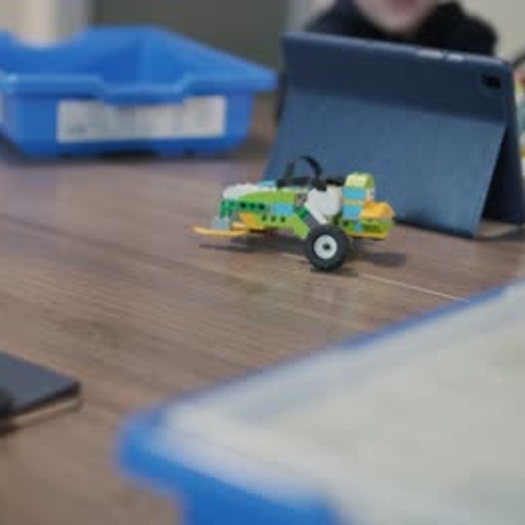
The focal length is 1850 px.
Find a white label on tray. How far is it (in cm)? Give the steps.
Location: (142, 120)
Edge pixels: (58, 124), (225, 118)
Apparent size = sqrt((225 - 58)^2 + (124 - 118)^2) = 167 px
Physical size: about 17.2 cm
Depth = focal length * physical size / apparent size = 1850 * 17.2 / 167 = 190.5 cm
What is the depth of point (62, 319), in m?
1.36
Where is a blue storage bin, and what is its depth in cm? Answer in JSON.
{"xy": [104, 90], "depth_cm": 187.3}
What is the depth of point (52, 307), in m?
1.38
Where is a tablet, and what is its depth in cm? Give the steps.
Location: (406, 128)
Edge pixels: (285, 72), (522, 179)
Apparent size = sqrt((522 - 285)^2 + (179 - 72)^2) = 260 px
Physical size: about 23.1 cm
Depth = focal length * physical size / apparent size = 1850 * 23.1 / 260 = 164.4 cm
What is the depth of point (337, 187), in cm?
151.7
